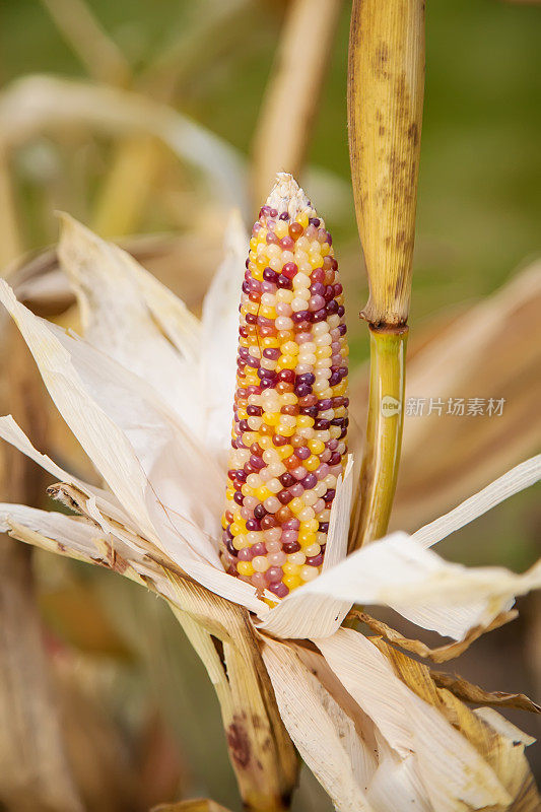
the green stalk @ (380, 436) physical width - 0.01 metres
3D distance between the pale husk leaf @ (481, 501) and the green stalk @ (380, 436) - 0.04 metres
